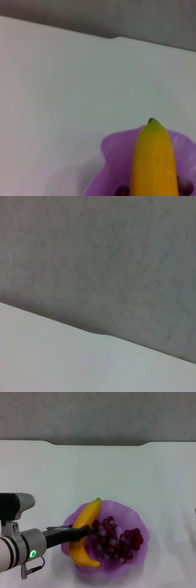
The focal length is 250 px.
Q: Pixel [65, 283] is how far from pixel [72, 242], in meters? A rough figure will do.
A: 0.10 m.
Q: Pixel [27, 346] is how far from pixel [65, 384], in meters? A rough figure will do.
A: 0.12 m.
Q: Pixel [193, 225] is how far from pixel [17, 371], in meters? A rough figure will do.
A: 0.42 m.
Q: depth from camera for pixel [65, 283]
Use meters. A rough figure will do.
A: 0.60 m.
Q: which one closer to camera, pixel [27, 346] or pixel [72, 242]?
A: Pixel [27, 346].
Q: Estimate how far from the lens pixel [65, 384] is. Use meters. A rough figure will do.
A: 0.36 m.
Q: What's the range from the camera to pixel [94, 340], in meters? A rough figure will do.
A: 0.54 m.
